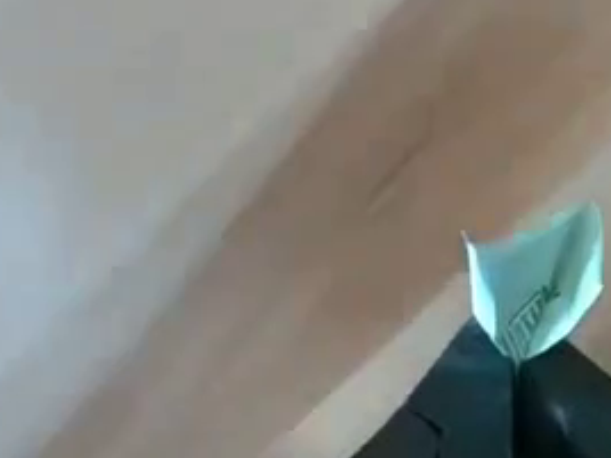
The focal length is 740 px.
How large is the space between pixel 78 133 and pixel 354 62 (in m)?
0.044

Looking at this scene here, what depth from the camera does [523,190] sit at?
12.1cm

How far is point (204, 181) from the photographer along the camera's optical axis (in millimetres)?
123

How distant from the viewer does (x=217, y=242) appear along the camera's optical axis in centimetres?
12.6

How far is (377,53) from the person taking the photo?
0.117 meters

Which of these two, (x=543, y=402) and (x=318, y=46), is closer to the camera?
(x=543, y=402)

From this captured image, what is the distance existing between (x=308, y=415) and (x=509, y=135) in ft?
0.198

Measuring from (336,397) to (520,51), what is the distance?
68 mm

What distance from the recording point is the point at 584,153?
0.119 meters

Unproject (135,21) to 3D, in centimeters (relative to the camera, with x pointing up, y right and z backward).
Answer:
(3.1, -2.5, -11.8)

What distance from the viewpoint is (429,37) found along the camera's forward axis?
11.6cm

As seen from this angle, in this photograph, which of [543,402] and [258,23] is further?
[258,23]

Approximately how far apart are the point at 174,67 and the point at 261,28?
15mm

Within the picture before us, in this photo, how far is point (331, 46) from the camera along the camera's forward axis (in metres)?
0.117

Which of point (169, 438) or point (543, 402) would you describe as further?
point (169, 438)

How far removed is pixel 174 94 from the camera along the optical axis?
120 mm

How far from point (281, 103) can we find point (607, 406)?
2.75 inches

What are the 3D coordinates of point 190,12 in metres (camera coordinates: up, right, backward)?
(0.033, -0.017, -0.117)

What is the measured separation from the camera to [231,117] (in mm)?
121

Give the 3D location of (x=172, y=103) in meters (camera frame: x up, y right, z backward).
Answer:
(0.020, -0.020, -0.121)
